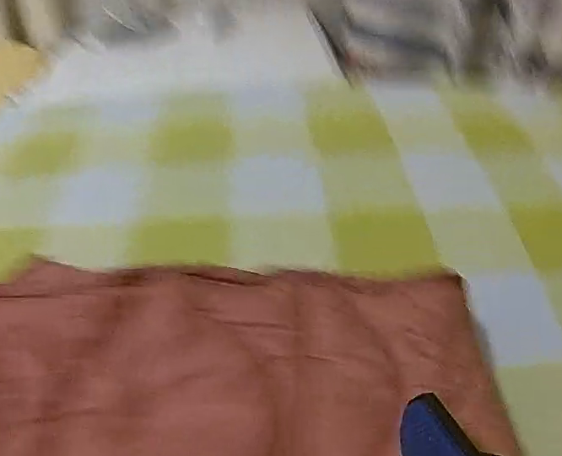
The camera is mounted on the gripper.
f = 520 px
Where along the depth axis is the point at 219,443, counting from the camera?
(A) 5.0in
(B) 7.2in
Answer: (B) 7.2in
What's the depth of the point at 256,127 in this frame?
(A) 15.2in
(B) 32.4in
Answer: (A) 15.2in
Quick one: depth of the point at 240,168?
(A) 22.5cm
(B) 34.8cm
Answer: (B) 34.8cm
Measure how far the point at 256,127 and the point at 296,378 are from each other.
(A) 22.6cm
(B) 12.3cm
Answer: (A) 22.6cm
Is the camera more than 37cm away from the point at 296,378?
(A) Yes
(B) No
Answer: (B) No
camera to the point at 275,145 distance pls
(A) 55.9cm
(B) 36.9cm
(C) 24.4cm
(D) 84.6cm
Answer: (B) 36.9cm
